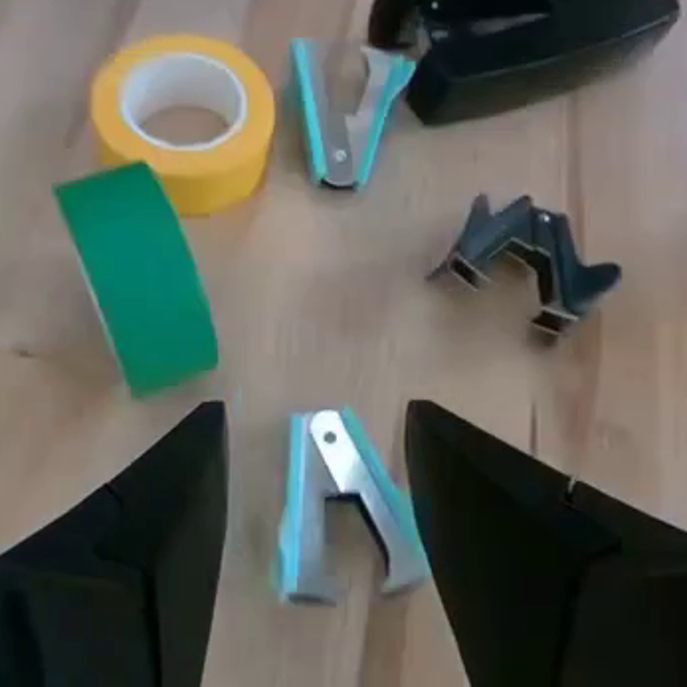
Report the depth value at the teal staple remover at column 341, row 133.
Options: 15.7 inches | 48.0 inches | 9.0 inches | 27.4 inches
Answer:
9.0 inches
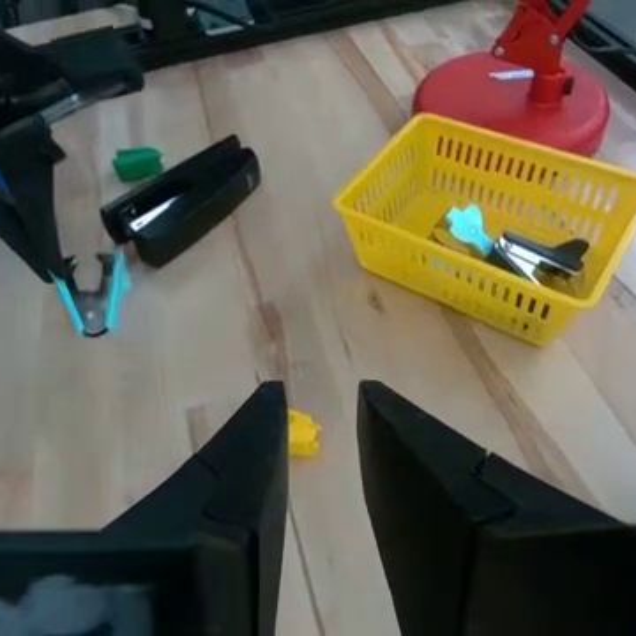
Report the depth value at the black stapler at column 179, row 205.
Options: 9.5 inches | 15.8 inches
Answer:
15.8 inches
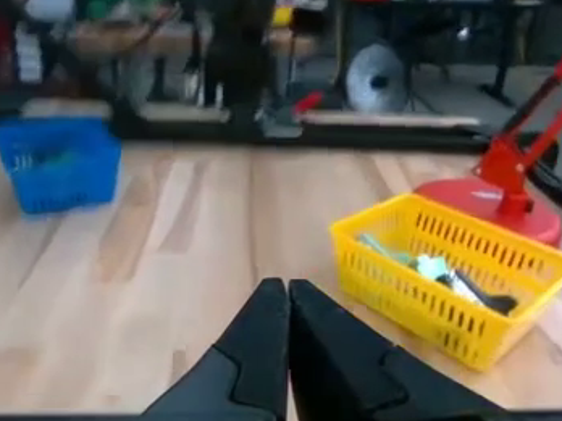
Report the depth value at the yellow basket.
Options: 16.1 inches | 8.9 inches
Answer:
16.1 inches
